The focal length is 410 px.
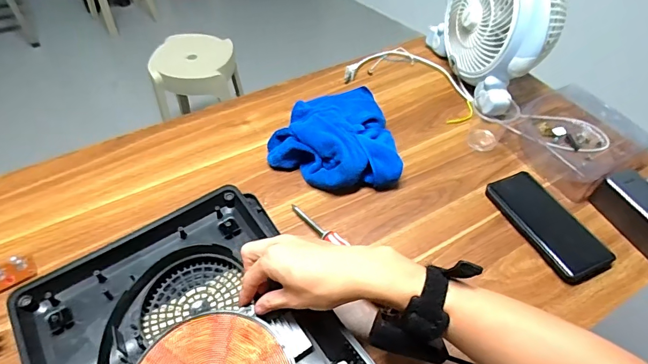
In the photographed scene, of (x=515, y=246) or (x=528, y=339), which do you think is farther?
(x=515, y=246)

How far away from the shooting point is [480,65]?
27.91 inches

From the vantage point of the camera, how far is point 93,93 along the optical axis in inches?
96.08

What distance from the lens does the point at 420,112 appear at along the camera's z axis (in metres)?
0.736

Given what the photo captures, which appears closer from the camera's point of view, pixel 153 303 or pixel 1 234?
pixel 153 303

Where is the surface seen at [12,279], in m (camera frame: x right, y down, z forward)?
(-0.383, 0.119, 0.498)

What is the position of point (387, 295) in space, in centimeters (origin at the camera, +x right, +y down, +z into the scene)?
(5.5, 9.7, 34.8)

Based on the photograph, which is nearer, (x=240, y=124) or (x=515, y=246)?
(x=515, y=246)

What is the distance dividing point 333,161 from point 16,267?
429 millimetres

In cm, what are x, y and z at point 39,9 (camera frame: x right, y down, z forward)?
(-152.7, -92.4, 217.7)

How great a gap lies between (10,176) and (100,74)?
215.7 centimetres

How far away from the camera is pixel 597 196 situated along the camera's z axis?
0.597 metres

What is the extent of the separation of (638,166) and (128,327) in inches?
31.57

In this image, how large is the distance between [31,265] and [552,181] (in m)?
0.746

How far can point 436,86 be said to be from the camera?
78.4 cm

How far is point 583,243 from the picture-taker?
533 millimetres

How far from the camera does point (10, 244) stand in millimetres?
527

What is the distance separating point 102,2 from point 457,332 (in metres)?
2.548

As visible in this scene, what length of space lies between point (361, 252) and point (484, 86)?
19.05 inches

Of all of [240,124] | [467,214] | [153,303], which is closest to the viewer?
[153,303]

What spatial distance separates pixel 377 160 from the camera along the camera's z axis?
57.8cm

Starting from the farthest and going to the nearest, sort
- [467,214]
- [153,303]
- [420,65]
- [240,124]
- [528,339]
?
[420,65]
[240,124]
[467,214]
[153,303]
[528,339]

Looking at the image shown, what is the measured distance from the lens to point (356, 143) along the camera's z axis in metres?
0.578
